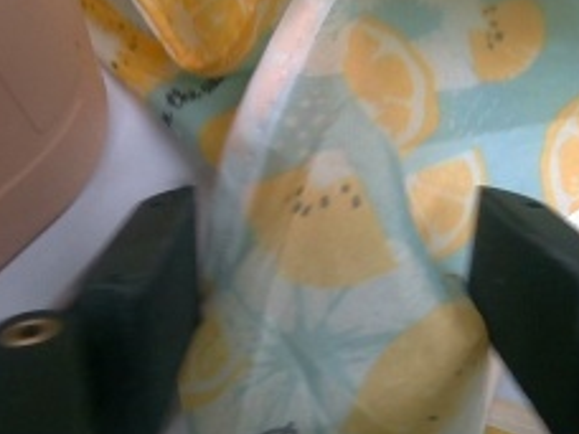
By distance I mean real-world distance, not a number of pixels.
Quick check: how far is pixel 349,133 from pixel 415,31? No need to be exact.
Answer:
about 3cm
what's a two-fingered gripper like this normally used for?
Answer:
grasping and holding objects
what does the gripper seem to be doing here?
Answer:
grasping the fruit-patterned item
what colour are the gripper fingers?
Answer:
The gripper fingers are black.
